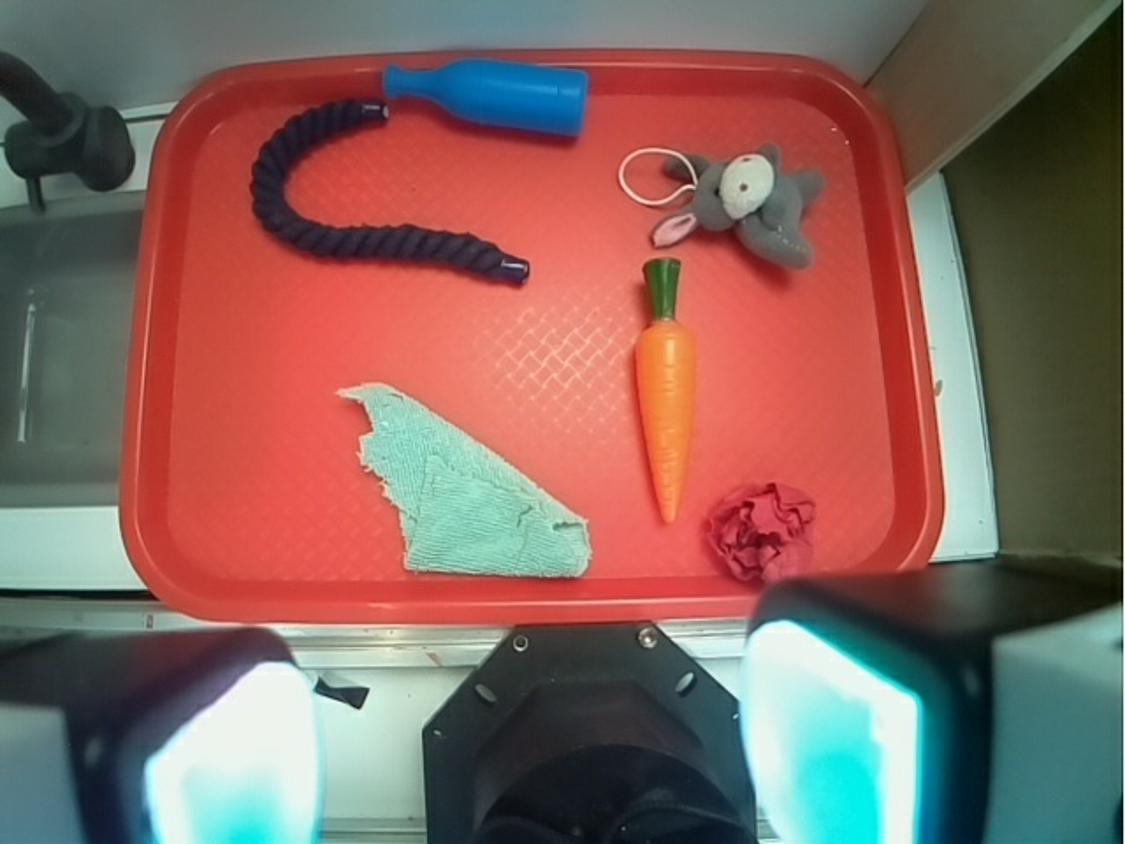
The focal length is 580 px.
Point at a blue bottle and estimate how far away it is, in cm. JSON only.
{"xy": [494, 94], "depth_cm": 29.3}
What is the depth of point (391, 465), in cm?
28.6
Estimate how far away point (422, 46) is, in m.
0.31
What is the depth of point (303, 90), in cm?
31.0
